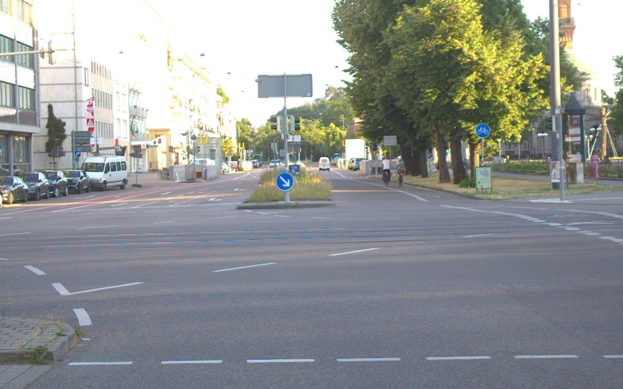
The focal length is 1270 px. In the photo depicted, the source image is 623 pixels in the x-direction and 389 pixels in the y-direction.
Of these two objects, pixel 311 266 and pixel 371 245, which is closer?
pixel 311 266

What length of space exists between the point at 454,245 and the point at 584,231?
3960 mm

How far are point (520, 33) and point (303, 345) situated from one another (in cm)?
5111

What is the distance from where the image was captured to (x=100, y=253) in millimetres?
20927

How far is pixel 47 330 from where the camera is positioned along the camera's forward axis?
1111cm

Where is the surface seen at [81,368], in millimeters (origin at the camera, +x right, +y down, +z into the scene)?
(-1774, 1334, 9780)

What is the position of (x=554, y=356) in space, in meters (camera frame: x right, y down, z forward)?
(1.97, 1.30, 10.28)

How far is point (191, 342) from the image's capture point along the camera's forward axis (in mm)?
11084

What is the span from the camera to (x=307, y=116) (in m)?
46.2

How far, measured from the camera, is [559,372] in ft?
31.1

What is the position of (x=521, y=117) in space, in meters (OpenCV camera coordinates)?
(9.91, -3.60, 59.61)

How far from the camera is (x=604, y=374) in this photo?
940 cm

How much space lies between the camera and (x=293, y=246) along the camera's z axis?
72.2 feet

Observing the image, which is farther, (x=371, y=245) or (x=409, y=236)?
(x=409, y=236)

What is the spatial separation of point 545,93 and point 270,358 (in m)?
51.4

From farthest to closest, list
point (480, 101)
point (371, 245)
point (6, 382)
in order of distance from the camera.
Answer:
point (480, 101) → point (371, 245) → point (6, 382)

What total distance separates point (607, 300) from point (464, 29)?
45.1m

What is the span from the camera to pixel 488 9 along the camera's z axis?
58511 millimetres

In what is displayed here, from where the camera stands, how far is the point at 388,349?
35.1 ft

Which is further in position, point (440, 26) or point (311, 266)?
point (440, 26)

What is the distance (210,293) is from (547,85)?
48089 mm

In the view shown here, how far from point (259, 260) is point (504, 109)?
131 feet

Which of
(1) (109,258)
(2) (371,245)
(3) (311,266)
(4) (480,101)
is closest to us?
(3) (311,266)
